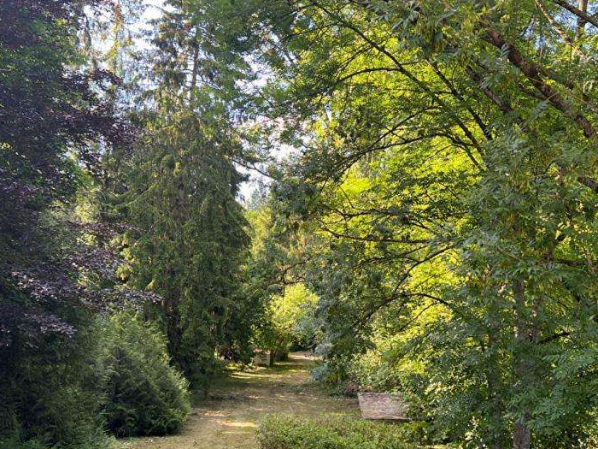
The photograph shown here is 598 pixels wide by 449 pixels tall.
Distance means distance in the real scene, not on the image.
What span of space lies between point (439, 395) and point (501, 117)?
3.52 meters

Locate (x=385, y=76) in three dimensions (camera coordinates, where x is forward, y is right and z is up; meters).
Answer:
(7.00, 1.11, 1.88)

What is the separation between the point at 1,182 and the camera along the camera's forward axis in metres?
6.89

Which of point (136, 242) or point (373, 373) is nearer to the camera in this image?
point (373, 373)

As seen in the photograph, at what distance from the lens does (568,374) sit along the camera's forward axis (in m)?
3.55

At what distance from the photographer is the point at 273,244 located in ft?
76.0

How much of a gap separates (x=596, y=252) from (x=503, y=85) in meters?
1.34

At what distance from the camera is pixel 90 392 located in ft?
29.3

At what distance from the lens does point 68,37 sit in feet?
30.0

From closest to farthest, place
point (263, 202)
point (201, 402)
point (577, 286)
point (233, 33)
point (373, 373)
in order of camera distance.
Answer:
point (577, 286), point (233, 33), point (373, 373), point (201, 402), point (263, 202)

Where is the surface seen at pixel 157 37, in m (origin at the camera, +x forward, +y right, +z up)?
(19.39, -4.80, 6.41)

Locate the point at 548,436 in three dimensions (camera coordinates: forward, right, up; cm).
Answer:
(681, 308, -261)

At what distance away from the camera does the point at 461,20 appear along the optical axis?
355cm

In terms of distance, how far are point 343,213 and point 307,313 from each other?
53.3 inches

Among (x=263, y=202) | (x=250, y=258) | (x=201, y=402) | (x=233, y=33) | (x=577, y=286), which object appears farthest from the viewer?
(x=263, y=202)

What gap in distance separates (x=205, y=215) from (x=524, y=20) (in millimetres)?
14140

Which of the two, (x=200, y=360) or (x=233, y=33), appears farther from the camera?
(x=200, y=360)

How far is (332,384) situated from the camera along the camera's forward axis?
625 centimetres

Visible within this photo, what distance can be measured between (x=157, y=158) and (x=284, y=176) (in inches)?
518

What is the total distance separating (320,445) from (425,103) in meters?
6.46

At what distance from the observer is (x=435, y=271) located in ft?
24.0

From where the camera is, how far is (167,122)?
1903cm
